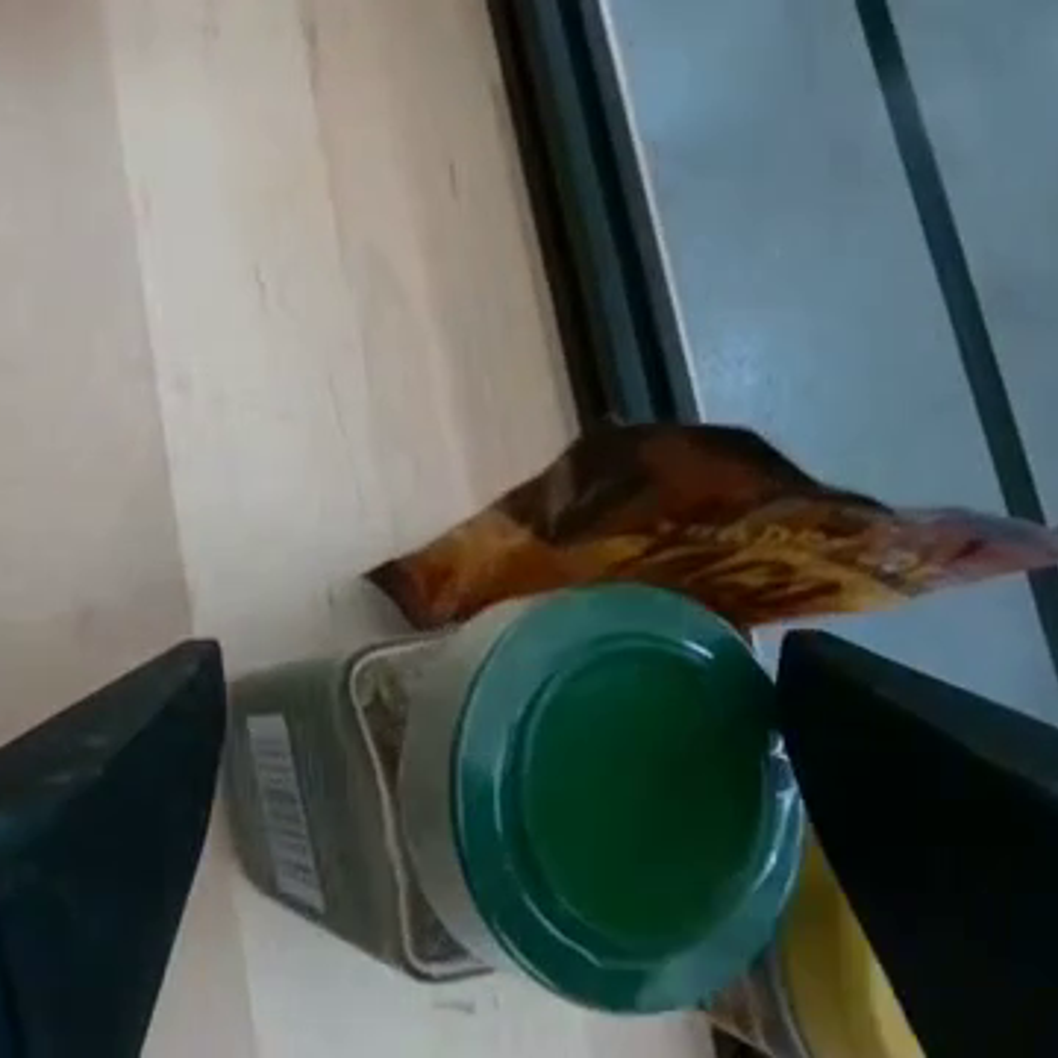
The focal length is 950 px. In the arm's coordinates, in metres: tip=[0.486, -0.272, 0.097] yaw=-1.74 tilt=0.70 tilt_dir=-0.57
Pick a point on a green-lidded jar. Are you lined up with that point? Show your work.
Green-lidded jar: pixel (621, 794)
Going straight down, the gripper lands at: (488, 685)
Gap right in the picture ≈ 0.007 m
Gap up in the picture ≈ -0.012 m
Picture right, in the arm's axes = (cos(yaw), sin(yaw)) = (cos(-1.74), sin(-1.74)) = (-0.168, -0.986)
Picture up, in the arm's axes = (-sin(yaw), cos(yaw)) = (0.986, -0.168)
Move = gap right × picture right + gap up × picture up = 0.007 × (-0.168, -0.986) + (-0.012) × (0.986, -0.168) = (-0.013, -0.005) m
Goal = tip + move = (0.486, -0.272) + (-0.013, -0.005) = (0.473, -0.277) m
Length of the move = √((-0.013)² + (-0.005)²) = 0.014 m
Lined up (within 0.02 m)? 0.014 < 0.02, so yes
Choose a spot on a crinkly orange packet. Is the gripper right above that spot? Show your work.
Crinkly orange packet: pixel (724, 530)
Going straight down, the gripper lands at: (488, 685)
Gap right in the picture ≈ 0.028 m
Gap up in the picture ≈ 0.019 m
Picture right, in the arm's axes = (cos(yaw), sin(yaw)) = (cos(-1.74), sin(-1.74)) = (-0.168, -0.986)
Picture up, in the arm's axes = (-sin(yaw), cos(yaw)) = (0.986, -0.168)
Move = gap right × picture right + gap up × picture up = 0.028 × (-0.168, -0.986) + 0.019 × (0.986, -0.168) = (0.014, -0.031) m
Goal = tip + move = (0.486, -0.272) + (0.014, -0.031) = (0.500, -0.303) m
Length of the move = √(0.014² + (-0.031)²) = 0.034 m
Lined up (within 0.02 m)? 0.034 ≥ 0.02, so no
